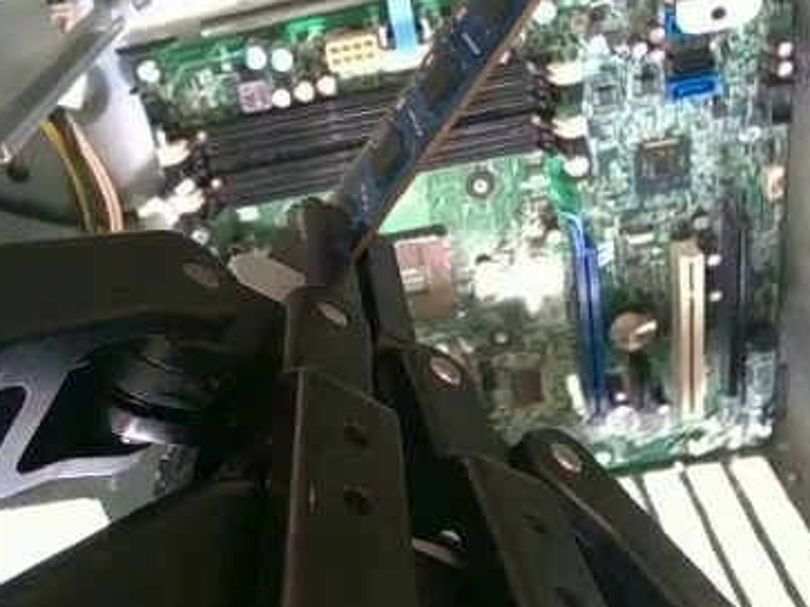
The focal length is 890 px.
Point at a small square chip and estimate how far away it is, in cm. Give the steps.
Position in the image: (661, 161)
Endpoints: (659, 139), (665, 192)
Size in pixels = sqrt((665 - 659)^2 + (192 - 139)^2) = 53 px
True size: about 2.2 cm
Depth = focal length * true size / size in pixels = 890 * 2.2 / 53 = 36.9 cm
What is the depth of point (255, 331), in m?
0.115
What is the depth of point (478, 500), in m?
0.090
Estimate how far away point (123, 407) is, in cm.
10.6
